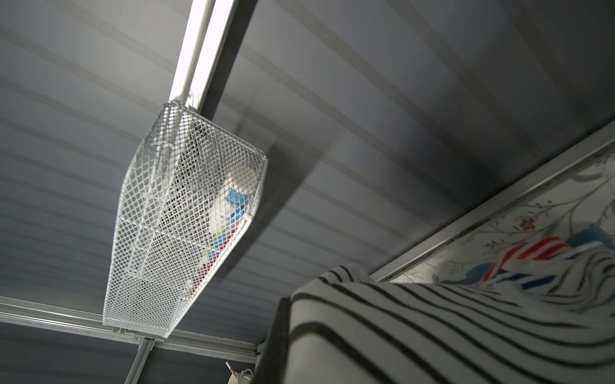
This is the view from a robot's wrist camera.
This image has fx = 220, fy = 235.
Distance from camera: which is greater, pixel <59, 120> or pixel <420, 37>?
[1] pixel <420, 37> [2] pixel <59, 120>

2

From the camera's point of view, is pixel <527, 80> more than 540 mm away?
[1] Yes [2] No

2

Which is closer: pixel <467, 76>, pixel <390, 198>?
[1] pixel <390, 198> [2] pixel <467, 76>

2

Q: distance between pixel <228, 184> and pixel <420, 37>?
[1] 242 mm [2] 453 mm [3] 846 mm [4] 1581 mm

1

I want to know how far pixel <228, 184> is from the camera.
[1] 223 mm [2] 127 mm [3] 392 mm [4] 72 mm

1

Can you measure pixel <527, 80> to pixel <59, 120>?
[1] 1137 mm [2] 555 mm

2

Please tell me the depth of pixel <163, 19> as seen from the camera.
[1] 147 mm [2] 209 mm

2

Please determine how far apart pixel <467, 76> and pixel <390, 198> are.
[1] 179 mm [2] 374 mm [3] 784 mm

1

